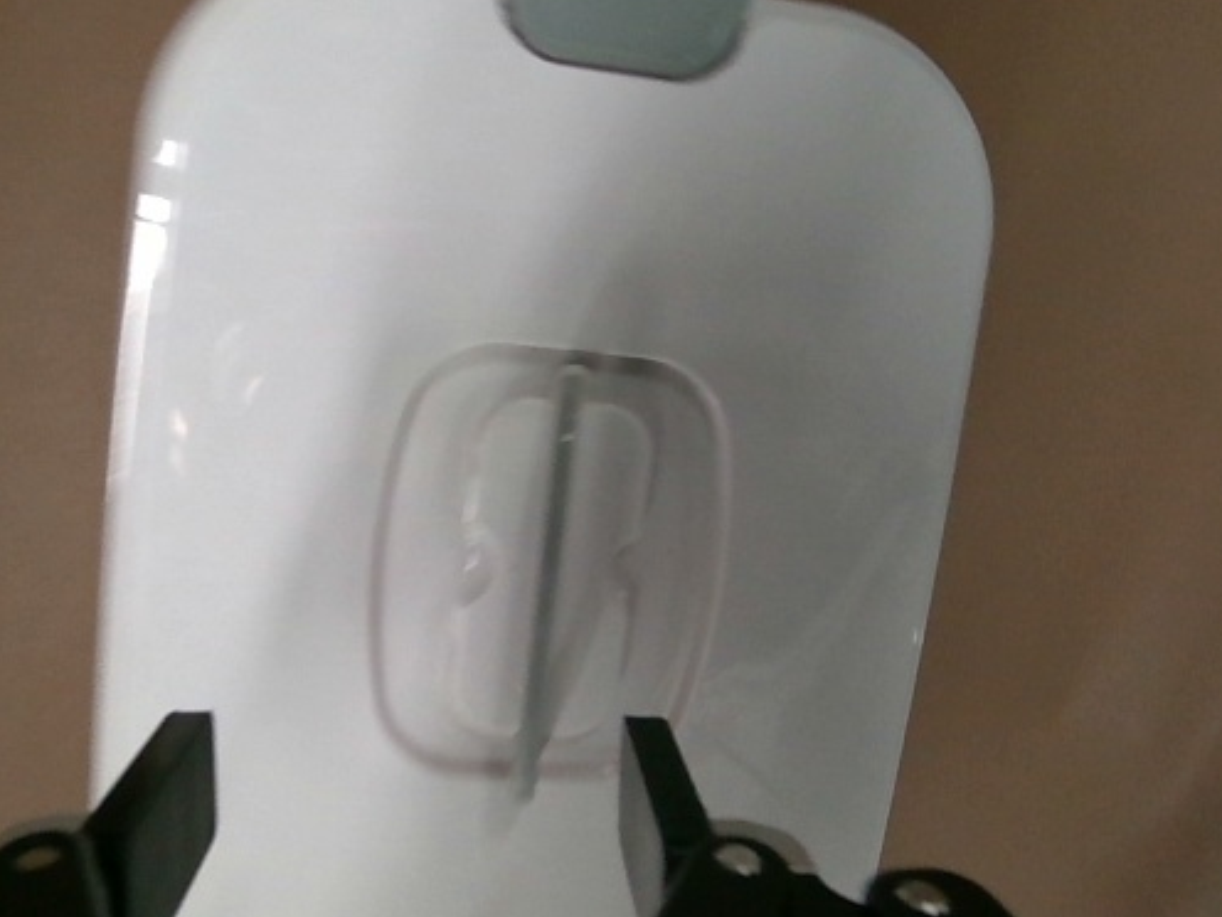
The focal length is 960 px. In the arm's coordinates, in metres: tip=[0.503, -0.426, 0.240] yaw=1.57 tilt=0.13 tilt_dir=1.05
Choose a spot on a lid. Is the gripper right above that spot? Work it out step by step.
Lid: at (323, 242)
Spot straight below the gripper: (394, 533)
Offset right in the image ≈ -0.017 m
Offset up in the image ≈ 0.089 m
Image right, in the arm's axes = (cos(yaw), sin(yaw)) = (cos(1.57), sin(1.57)) = (0.001, 1.000)
Image up, in the arm's axes = (-sin(yaw), cos(yaw)) = (-1.000, 0.001)
Move = offset right · image right + offset up · image up = -0.017 · (0.001, 1.000) + 0.089 · (-1.000, 0.001) = (-0.089, -0.017) m
Target = tip + move = (0.503, -0.426) + (-0.089, -0.017) = (0.414, -0.443) m
Distance to move = √((-0.089)² + (-0.017)²) = 0.091 m
Lined up (within 0.02 m)? 0.091 ≥ 0.02, so no
